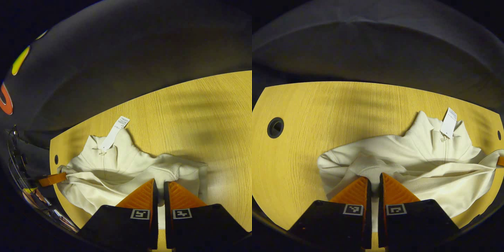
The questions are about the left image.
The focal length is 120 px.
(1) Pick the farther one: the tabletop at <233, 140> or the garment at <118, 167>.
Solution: the garment
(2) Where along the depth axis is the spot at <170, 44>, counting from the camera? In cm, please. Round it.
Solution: 15 centimeters
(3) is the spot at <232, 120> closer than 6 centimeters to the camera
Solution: no
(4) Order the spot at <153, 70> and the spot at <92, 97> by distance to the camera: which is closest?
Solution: the spot at <153, 70>
